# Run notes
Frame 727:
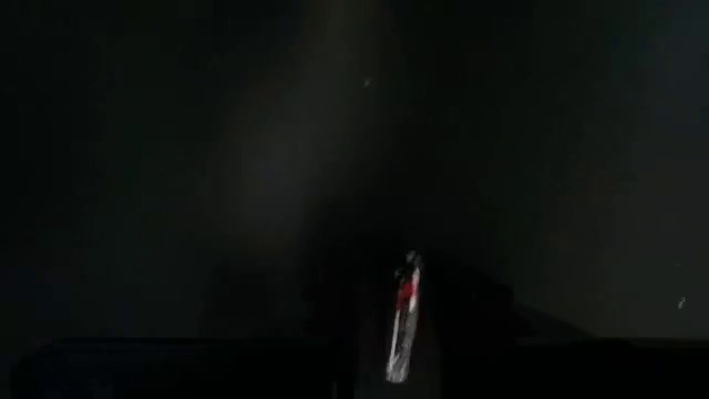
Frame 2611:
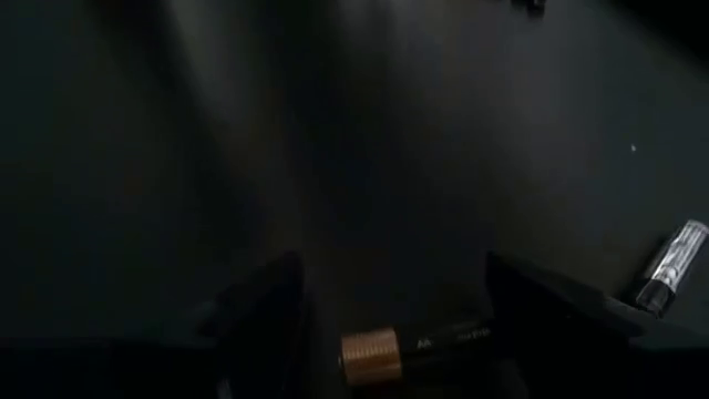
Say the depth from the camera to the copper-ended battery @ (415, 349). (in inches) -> About 4.1 inches.
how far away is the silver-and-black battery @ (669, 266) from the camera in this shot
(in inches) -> Around 4.9 inches.
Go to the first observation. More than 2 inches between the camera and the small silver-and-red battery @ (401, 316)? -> Yes
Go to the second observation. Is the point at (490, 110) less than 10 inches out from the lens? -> Yes
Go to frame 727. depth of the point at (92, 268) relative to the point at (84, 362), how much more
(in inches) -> Roughly 3.8 inches.
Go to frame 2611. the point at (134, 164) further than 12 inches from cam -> No
